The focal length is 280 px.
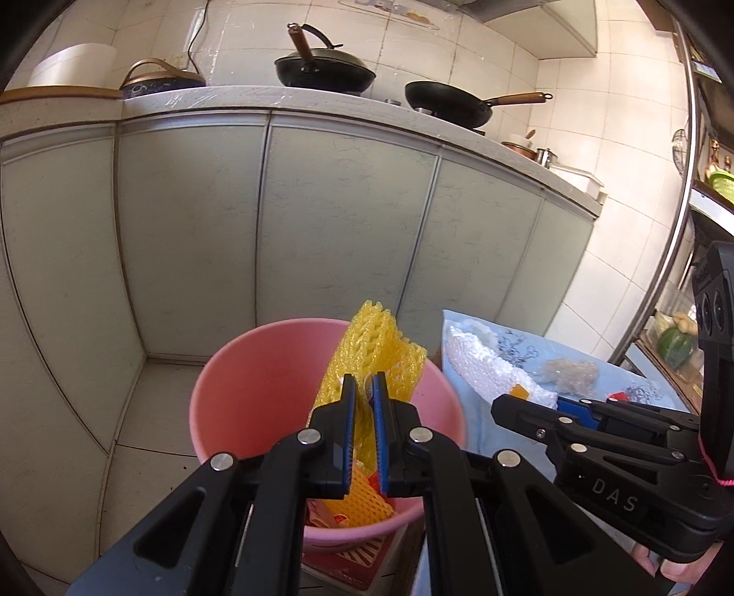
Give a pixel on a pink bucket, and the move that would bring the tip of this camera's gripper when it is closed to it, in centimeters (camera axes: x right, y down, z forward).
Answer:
(239, 366), offset (-11.9, 1.8, 11.7)

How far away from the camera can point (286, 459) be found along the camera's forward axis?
0.222ft

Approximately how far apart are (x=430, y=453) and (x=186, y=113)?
0.677m

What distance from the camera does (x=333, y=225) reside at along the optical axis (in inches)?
24.79

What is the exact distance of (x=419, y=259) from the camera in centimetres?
73.5

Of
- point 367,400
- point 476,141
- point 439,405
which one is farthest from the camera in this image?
point 476,141

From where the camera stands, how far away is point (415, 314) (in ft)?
2.745

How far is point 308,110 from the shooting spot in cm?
45.8

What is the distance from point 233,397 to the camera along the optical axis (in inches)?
9.31

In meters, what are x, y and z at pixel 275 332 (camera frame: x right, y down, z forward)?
(-0.091, 0.021, 0.278)

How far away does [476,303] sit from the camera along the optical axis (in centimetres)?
87.5

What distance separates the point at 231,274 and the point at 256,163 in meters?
0.273

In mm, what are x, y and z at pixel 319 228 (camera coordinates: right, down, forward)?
(-105, -190, 625)

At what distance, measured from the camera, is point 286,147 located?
504mm

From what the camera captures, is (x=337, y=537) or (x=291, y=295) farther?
(x=291, y=295)

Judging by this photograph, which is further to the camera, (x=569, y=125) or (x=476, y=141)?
(x=569, y=125)

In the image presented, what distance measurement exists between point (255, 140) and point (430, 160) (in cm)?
39.8

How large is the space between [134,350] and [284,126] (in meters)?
0.718
